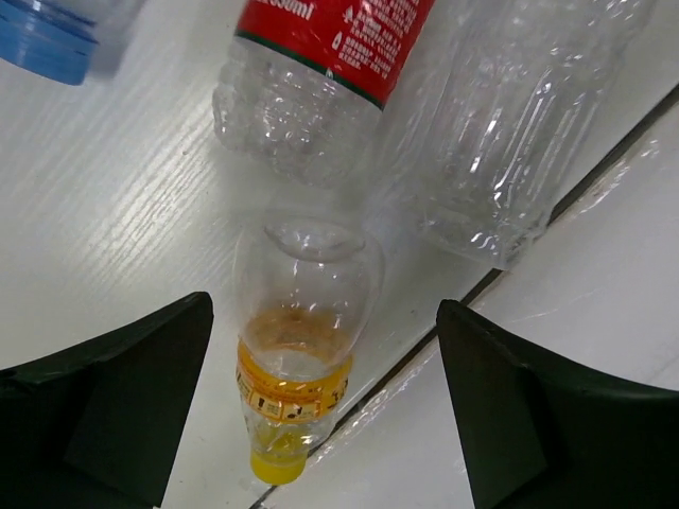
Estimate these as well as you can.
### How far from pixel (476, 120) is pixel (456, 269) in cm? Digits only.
7.9

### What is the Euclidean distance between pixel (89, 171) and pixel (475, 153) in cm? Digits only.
18.6

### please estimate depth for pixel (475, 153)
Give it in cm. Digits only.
21.0

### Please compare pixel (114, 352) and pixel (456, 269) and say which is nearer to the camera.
pixel (114, 352)

